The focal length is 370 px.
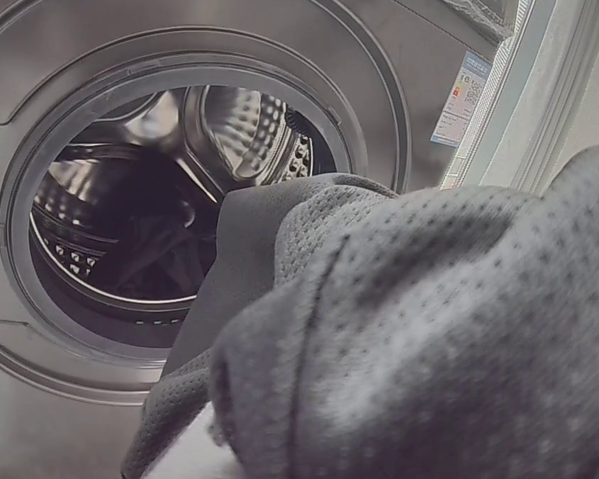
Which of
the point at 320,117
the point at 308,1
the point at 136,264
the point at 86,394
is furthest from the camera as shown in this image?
the point at 136,264

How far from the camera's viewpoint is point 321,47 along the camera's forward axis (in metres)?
0.260

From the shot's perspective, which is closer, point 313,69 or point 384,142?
point 313,69

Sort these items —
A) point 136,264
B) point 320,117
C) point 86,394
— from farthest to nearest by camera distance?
1. point 136,264
2. point 86,394
3. point 320,117

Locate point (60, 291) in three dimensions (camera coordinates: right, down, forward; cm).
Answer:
(-22.6, 6.2, 33.3)

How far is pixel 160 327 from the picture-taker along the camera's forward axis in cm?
41.7

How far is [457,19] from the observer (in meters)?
0.295

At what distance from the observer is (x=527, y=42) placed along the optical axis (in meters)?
1.570

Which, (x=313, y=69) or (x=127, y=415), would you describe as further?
(x=127, y=415)

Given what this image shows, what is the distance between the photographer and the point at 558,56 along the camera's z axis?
4.673ft

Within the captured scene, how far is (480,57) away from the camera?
1.142 feet

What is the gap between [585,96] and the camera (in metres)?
1.789

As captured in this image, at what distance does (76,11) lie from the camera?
6.75 inches

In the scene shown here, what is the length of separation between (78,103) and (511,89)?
2106 millimetres

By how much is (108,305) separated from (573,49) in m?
2.226

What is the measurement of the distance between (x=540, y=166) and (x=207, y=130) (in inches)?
82.62

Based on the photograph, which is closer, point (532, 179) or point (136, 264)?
point (136, 264)

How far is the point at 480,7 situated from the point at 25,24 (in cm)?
39.1

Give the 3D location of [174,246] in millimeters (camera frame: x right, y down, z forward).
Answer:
(-162, 13, 482)

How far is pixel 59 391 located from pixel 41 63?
316 millimetres

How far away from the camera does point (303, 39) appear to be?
250mm

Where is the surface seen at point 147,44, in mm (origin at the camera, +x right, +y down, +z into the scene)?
(-102, -119, 206)

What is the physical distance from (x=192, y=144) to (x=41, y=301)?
343 mm
